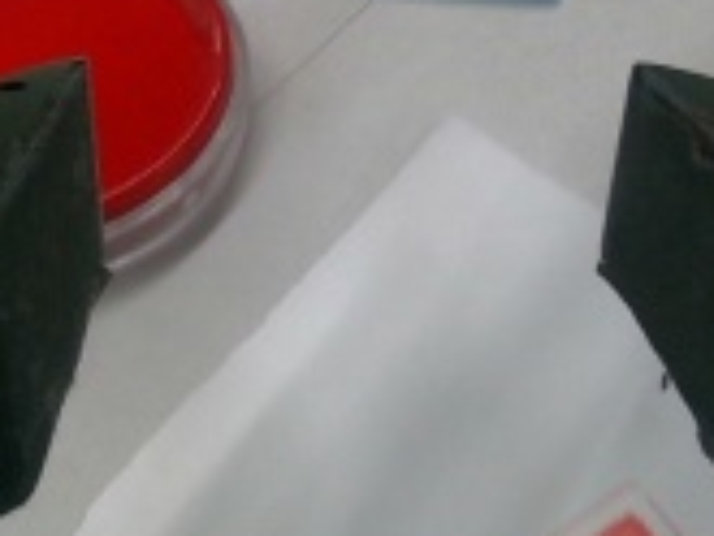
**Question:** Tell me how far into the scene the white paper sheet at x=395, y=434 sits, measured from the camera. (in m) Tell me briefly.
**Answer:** Roughly 0.148 meters from the viewpoint.

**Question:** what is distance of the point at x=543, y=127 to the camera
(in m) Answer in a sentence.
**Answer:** The point at x=543, y=127 sits about 0.182 meters away.

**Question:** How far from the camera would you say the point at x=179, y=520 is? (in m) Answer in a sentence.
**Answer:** It's roughly 0.140 meters from the lens.

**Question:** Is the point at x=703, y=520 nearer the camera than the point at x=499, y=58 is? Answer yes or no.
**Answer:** Yes.

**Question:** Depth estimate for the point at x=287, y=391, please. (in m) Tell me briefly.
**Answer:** Approximately 0.151 meters.

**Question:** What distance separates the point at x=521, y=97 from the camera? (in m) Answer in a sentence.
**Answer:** It's roughly 0.185 meters from the lens.

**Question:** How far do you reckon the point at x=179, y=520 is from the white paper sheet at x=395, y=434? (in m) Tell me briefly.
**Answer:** 0.035 meters or so.

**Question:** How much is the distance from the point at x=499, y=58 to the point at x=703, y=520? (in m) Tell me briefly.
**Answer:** Around 0.095 meters.

